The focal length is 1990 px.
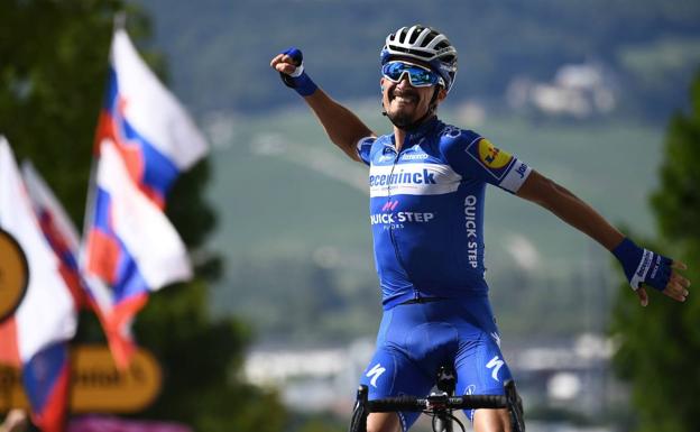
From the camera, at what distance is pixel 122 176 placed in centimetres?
2478

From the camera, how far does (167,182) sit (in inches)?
961

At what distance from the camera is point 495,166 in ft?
36.8

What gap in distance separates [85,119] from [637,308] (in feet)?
54.9

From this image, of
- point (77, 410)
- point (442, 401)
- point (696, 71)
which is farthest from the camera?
point (696, 71)

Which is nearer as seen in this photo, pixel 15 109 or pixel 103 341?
pixel 15 109

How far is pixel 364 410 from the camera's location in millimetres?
10938

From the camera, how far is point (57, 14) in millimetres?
45844

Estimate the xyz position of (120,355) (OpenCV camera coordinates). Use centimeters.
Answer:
(-296, 179, 2567)

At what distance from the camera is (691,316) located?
49.1 m

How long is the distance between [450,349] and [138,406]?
2618cm

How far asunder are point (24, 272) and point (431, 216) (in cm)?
1023

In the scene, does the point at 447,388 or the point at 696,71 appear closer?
the point at 447,388

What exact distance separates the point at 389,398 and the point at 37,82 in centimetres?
3775

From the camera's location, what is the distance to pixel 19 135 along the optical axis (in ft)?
149

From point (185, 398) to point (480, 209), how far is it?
47.7 m

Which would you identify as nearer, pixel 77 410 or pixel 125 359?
pixel 125 359

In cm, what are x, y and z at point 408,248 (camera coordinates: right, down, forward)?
(34, 19, 1145)

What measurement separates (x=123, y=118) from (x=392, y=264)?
566 inches

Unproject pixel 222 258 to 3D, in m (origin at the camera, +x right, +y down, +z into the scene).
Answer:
(-4.02, 1.35, 62.88)

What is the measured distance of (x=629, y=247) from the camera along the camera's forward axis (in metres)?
11.0

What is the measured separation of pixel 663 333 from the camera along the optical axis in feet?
174

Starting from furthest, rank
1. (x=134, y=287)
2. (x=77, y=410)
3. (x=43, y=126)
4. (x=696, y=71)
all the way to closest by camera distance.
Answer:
(x=696, y=71) > (x=43, y=126) > (x=77, y=410) > (x=134, y=287)
